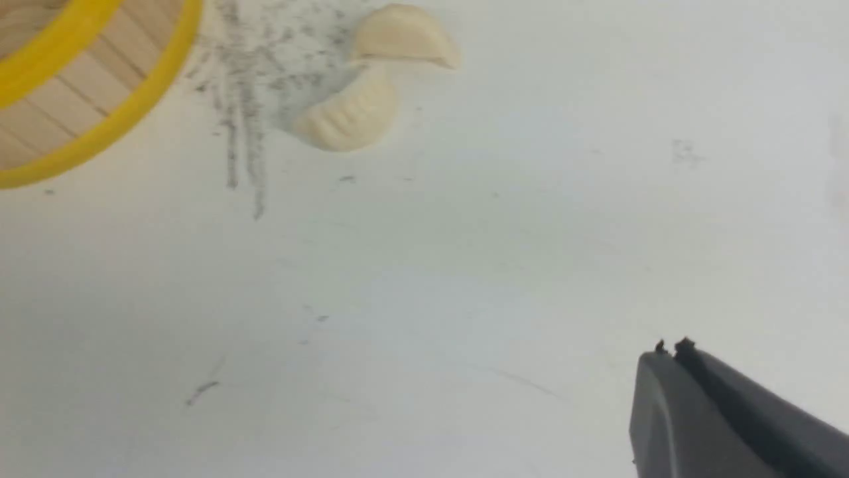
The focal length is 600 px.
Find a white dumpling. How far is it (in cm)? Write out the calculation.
Pixel: (399, 32)
Opposite edges: (357, 29), (450, 38)
Size in the image = sqrt((450 - 357)^2 + (38 - 29)^2) = 93 px
Real size ≈ 4.7 cm
Depth = focal length * real size / size in the image = 600 * 4.7 / 93 = 30.3 cm
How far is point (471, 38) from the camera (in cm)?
31.9
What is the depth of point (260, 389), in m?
0.272
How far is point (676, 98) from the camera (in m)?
0.291
